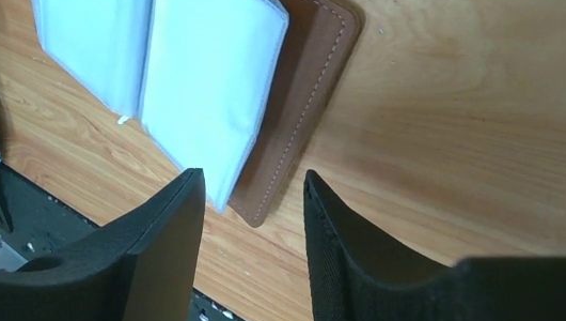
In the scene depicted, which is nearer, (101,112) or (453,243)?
(453,243)

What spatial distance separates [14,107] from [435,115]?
0.956 ft

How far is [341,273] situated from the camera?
7.3 cm

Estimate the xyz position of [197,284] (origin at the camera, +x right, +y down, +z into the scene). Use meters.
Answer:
(-0.050, 0.071, 0.270)

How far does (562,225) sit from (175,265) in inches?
3.98

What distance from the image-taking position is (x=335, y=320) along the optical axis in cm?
7.4

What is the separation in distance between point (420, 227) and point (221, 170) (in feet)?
0.246

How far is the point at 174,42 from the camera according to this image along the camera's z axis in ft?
0.535

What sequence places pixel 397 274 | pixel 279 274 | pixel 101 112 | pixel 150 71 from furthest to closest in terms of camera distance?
pixel 101 112 → pixel 279 274 → pixel 150 71 → pixel 397 274

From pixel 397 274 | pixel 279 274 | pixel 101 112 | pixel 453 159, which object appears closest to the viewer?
pixel 397 274

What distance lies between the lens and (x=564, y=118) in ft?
0.368

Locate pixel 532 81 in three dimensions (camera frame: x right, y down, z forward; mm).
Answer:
(61, -19, 112)

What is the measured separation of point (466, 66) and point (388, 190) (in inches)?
2.00

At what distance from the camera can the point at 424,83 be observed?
0.421ft

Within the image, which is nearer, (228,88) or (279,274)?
(228,88)

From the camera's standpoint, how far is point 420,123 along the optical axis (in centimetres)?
13.5

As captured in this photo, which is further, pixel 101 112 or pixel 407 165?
pixel 101 112

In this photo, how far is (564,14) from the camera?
0.332 feet

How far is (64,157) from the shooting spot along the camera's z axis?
0.298 metres

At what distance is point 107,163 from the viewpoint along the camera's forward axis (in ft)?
0.866

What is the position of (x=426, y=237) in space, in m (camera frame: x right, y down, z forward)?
(0.047, 0.025, 0.155)
